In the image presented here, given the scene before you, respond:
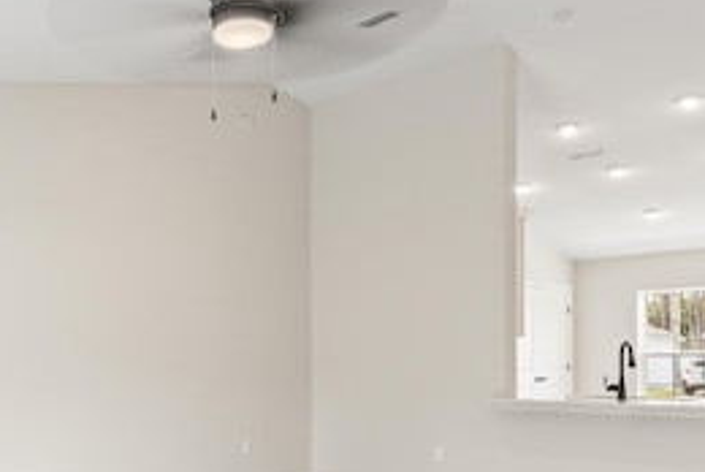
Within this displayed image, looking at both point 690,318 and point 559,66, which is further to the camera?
point 690,318

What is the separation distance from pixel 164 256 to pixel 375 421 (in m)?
2.20

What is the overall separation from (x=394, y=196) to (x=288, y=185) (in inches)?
38.2

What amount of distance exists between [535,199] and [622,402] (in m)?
4.28

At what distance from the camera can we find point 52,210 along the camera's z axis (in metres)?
5.51

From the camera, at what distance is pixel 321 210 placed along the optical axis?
24.4ft

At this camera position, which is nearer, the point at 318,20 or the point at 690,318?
the point at 318,20

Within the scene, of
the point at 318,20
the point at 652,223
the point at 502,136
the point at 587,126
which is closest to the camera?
the point at 318,20

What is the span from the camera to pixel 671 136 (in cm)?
778

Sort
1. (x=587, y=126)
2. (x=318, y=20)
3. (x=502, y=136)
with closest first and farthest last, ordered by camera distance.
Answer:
1. (x=318, y=20)
2. (x=502, y=136)
3. (x=587, y=126)

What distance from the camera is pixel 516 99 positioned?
654 centimetres

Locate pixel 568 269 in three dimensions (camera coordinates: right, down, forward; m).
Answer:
(2.83, 0.56, 12.50)

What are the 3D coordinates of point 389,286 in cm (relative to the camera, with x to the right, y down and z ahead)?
(25, 42, 688)

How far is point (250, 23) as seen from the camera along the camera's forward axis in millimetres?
3660

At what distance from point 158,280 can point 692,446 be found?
3.66 meters

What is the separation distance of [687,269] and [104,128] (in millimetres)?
8382

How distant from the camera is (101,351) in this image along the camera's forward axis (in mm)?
5679

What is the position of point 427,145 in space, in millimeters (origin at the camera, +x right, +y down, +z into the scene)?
(498, -646, 6768)

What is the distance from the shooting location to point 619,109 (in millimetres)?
7171

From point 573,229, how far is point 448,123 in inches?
191

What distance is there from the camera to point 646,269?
12122 mm

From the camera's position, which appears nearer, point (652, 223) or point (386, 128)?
point (386, 128)

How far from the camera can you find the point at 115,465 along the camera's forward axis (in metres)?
5.67
